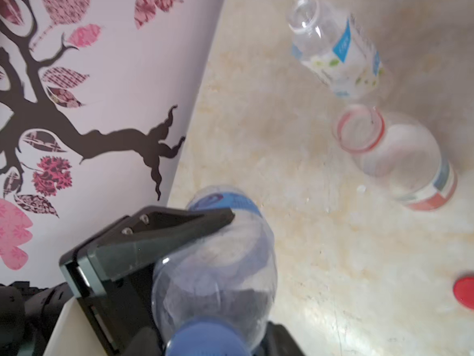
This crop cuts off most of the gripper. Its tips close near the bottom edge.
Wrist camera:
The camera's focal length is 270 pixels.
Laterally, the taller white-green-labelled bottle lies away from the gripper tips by 13 cm right.
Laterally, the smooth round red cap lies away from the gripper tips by 27 cm right.
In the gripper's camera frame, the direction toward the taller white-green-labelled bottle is up.
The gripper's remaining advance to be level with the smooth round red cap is 15 cm.
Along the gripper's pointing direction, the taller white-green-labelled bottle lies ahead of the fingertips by 24 cm.
